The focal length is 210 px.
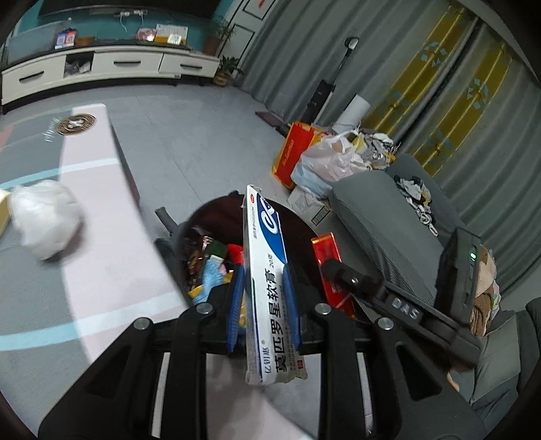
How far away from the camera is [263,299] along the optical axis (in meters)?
0.10

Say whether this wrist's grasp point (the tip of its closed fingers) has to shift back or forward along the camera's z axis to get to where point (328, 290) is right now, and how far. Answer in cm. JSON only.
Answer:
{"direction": "forward", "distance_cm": 5.5}

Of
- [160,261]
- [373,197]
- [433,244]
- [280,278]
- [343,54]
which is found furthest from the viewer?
[343,54]

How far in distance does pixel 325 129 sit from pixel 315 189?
583 mm

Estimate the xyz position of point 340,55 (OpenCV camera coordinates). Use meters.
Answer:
(0.720, -1.490, 1.380)

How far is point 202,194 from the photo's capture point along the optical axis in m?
0.87

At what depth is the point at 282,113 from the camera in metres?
2.03

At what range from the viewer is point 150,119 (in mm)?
1050

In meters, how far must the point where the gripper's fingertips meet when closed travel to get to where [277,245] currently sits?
0.02

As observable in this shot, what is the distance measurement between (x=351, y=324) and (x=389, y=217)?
705mm

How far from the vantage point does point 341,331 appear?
0.06 m

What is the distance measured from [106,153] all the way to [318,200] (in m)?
0.88

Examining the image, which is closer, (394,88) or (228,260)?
(228,260)

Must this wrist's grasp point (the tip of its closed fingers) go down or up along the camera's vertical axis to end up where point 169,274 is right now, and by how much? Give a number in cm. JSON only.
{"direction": "down", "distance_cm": 2.2}

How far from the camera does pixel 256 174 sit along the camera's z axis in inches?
45.14

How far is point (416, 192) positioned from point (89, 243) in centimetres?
124.8

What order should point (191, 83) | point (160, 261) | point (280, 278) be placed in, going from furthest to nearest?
point (191, 83) > point (160, 261) > point (280, 278)

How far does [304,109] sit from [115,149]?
1975 mm

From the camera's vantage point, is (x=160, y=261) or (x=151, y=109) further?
(x=151, y=109)

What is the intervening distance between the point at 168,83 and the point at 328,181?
1.67m

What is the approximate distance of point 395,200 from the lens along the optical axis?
2.583 feet

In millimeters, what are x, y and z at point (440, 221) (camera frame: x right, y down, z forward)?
(1086, 26, 915)

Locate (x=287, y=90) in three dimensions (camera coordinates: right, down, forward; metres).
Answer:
(0.271, -1.338, 1.889)

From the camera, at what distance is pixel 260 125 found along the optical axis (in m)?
1.67

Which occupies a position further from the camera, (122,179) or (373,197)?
(373,197)

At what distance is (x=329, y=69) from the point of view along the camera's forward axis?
150.8 cm

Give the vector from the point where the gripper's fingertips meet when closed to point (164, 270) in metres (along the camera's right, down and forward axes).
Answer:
(-0.098, 0.019, 0.056)
